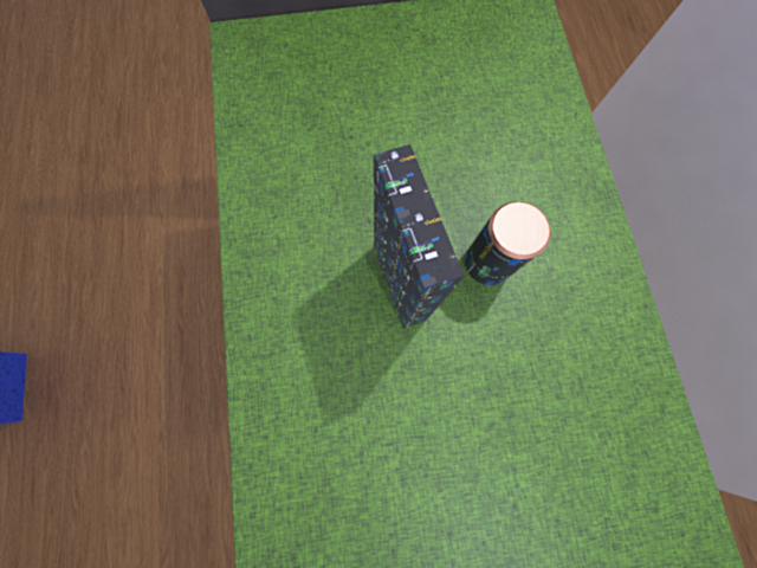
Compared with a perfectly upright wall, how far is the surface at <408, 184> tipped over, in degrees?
90

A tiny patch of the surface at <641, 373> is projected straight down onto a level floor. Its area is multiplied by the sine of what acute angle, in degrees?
90

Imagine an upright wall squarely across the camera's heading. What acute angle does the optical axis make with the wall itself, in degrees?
14

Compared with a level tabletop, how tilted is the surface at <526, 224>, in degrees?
0

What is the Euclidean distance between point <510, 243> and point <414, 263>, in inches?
6

